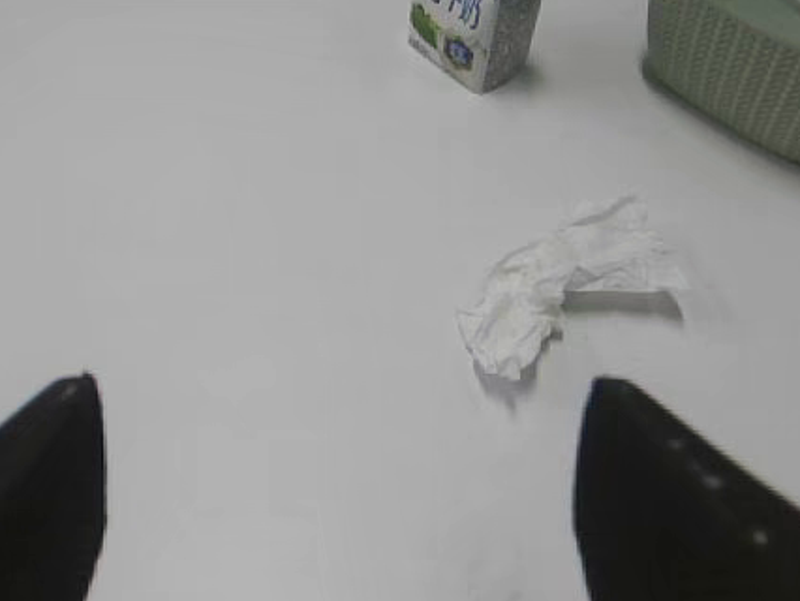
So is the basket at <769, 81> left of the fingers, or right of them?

I'd say right.

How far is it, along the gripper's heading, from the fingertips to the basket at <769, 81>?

Something like 14.1 in.

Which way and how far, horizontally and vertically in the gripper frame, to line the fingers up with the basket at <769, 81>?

It's 8.6 in right and 1.3 in down.

